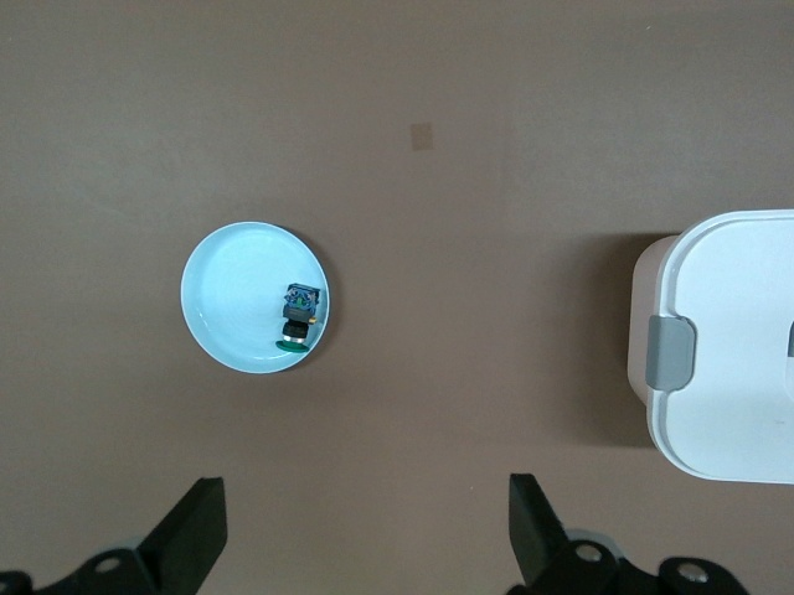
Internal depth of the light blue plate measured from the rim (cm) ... 1.4cm
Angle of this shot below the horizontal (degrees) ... 80 deg
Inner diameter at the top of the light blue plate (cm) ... 17.5cm
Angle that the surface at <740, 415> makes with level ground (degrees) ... 2 deg
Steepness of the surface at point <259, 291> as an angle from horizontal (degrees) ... 1 deg
